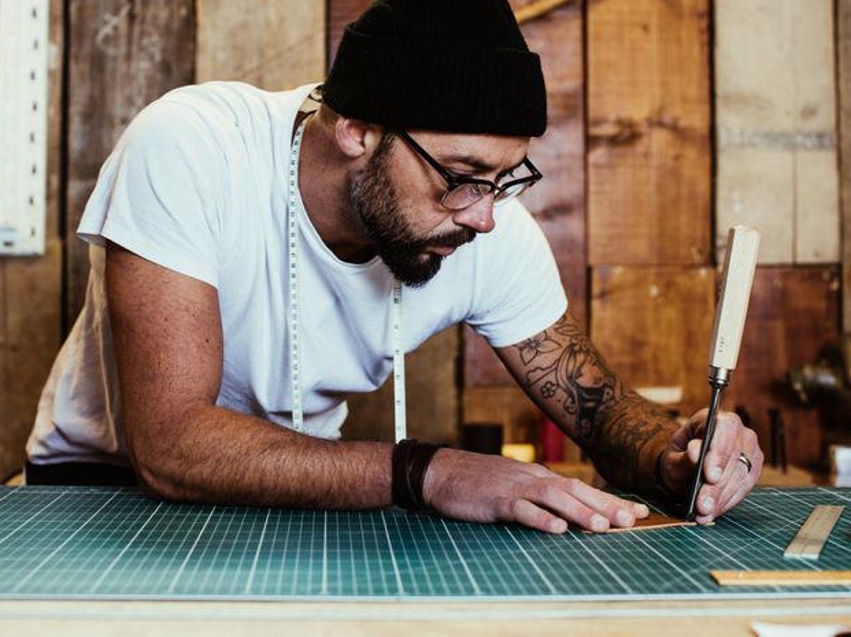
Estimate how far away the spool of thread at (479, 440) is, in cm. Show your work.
Opposite edges: (460, 438), (504, 438)
True size ~ 13.5 cm
Apparent size = 504 - 460 = 44 px
Focal length ~ 950 px
Depth = focal length * true size / apparent size = 950 * 13.5 / 44 = 291.5 cm
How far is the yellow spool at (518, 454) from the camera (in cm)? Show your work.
Opposite edges: (501, 451), (536, 453)
True size ~ 11.3 cm
Apparent size = sqrt((536 - 501)**2 + (453 - 451)**2) = 35 px
Depth = focal length * true size / apparent size = 950 * 11.3 / 35 = 306.7 cm
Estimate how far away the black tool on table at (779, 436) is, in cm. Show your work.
Opposite edges: (774, 407), (780, 471)
True size ~ 20.5 cm
Apparent size = sqrt((780 - 774)**2 + (471 - 407)**2) = 64 px
Depth = focal length * true size / apparent size = 950 * 20.5 / 64 = 304.3 cm
